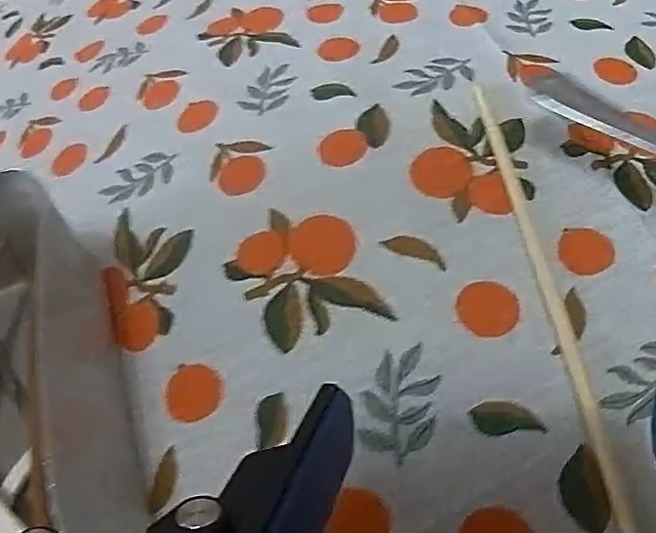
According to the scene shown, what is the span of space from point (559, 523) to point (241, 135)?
198 mm

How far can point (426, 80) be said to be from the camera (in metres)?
0.26

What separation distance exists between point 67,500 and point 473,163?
7.18 inches

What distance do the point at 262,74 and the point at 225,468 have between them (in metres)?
0.18

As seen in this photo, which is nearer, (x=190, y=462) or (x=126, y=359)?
(x=190, y=462)

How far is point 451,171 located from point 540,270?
55 mm

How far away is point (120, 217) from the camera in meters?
0.24

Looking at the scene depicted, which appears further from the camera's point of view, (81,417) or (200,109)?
(200,109)

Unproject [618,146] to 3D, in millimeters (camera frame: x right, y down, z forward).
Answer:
(115, -49, 217)

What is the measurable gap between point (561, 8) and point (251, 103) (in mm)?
168

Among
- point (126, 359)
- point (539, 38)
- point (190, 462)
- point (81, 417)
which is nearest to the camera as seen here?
point (81, 417)

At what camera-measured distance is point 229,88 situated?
28.0 cm

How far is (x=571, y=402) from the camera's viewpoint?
0.16 meters

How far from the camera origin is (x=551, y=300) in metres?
0.18

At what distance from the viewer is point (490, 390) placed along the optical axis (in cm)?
17.2

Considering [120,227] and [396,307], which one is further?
[120,227]

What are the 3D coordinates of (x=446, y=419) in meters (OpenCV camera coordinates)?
(0.034, 0.045, 0.171)

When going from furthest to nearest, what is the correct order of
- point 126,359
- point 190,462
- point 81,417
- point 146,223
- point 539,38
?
point 539,38, point 146,223, point 126,359, point 190,462, point 81,417

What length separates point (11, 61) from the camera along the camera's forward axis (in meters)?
0.35

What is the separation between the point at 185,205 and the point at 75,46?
186 mm

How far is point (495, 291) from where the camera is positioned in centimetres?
19.1

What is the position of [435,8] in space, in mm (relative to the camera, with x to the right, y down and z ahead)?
(51, -136, 293)

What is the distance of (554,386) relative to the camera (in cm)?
16.9
